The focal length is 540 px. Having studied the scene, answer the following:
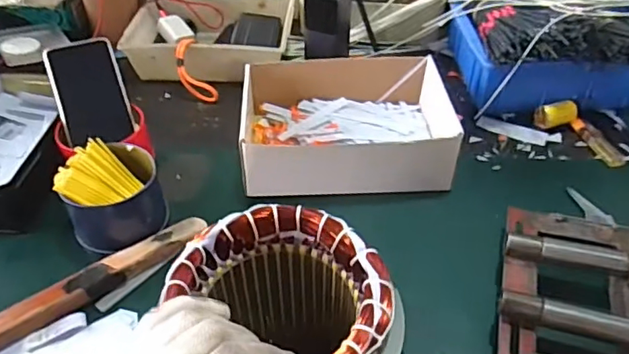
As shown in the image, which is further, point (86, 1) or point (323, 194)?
point (86, 1)

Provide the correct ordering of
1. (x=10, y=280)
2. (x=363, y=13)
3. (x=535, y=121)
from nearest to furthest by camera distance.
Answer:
(x=10, y=280), (x=535, y=121), (x=363, y=13)

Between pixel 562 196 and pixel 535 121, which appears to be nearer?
pixel 562 196

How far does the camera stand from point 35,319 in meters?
0.49

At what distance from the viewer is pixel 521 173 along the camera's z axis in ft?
2.17

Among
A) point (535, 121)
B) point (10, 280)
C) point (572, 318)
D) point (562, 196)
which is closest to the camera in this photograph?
point (572, 318)

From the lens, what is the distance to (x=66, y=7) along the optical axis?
34.13 inches

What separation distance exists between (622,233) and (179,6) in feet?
2.34

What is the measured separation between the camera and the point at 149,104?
30.32 inches

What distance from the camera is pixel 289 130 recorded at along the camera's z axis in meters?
0.69

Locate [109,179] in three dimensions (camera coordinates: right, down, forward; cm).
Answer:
(-21.8, 0.3, 56.5)

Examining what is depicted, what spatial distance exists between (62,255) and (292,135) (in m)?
0.30

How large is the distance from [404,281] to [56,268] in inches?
14.45

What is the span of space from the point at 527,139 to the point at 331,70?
270mm

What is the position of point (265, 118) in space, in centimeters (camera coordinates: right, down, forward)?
(-6.6, -7.8, 71.9)

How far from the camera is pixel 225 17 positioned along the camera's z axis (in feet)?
2.94

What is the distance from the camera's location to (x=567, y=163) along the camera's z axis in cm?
67.5

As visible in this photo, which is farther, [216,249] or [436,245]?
[436,245]

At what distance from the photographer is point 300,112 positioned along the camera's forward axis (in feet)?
2.34

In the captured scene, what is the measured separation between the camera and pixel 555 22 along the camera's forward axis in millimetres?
675

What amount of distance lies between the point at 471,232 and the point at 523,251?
0.276 ft

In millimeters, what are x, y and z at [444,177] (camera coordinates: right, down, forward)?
(145, 1, 610)

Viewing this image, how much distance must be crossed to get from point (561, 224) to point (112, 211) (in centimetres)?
45.7
